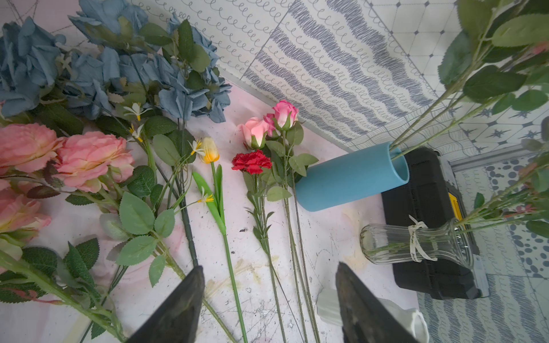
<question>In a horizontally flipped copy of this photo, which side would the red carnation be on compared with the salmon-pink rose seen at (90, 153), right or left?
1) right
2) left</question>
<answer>2</answer>
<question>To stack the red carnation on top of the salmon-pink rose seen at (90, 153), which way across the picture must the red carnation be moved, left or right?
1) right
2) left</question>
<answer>2</answer>
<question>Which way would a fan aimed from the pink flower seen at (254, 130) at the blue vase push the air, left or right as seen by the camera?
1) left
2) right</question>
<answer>2</answer>
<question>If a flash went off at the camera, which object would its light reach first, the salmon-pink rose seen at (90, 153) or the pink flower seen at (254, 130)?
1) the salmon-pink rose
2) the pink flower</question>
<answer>1</answer>
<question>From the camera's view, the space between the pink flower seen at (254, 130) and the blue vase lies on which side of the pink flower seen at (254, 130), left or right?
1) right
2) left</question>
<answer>1</answer>
